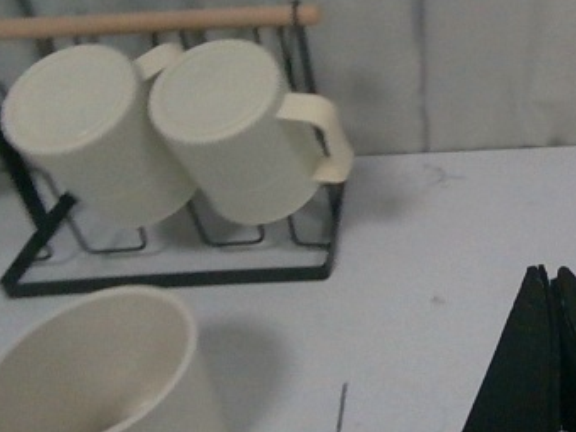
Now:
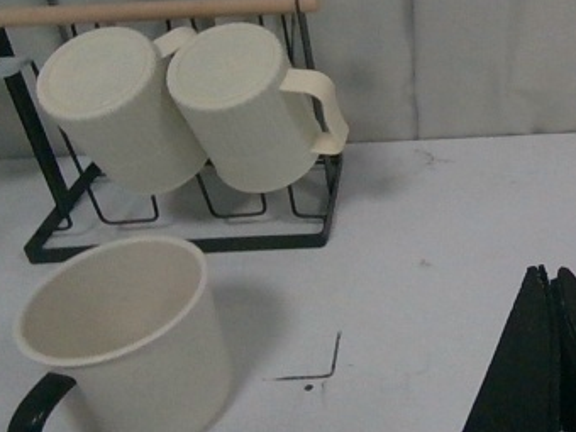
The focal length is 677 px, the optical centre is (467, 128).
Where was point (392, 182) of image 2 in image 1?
[400, 202]
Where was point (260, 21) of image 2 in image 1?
[254, 34]
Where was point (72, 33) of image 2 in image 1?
[47, 47]
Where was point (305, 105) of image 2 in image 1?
[305, 132]
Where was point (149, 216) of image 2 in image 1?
[137, 244]
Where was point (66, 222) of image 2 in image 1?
[46, 252]
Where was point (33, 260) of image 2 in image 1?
[9, 294]
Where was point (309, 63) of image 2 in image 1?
[308, 76]
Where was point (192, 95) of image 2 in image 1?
[177, 125]
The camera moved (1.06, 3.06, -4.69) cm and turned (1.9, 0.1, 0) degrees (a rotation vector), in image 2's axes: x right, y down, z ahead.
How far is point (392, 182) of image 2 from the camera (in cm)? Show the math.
Same point in image 1: (400, 202)
Lens distortion: small
With the camera's turn undone = (400, 202) rotated by (-1.9, -0.1, 0) degrees = (399, 225)
Parallax in y = 225 − 182 = 43 px
Pixels from centre = 225 − 128 = 97 px
Depth = (focal length × move down − pixels from centre × move ahead) / parallax = (677 × 3.06 − 97 × (-4.69)) / 43 = (2071.62 − (-454.93)) / 43 = 2526.55 / 43 = 58.8 cm
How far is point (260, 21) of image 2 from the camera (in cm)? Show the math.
Same point in image 1: (254, 34)
Lens distortion: small
With the camera's turn undone = (254, 34) rotated by (-1.9, -0.1, 0) degrees = (254, 57)
Parallax in y = 57 − 21 = 36 px
Pixels from centre = 57 − 128 = -71 px
Depth = (focal length × move down − pixels from centre × move ahead) / parallax = (677 × 3.06 − (-71) × (-4.69)) / 36 = (2071.62 − 332.99) / 36 = 1738.63 / 36 = 48.3 cm
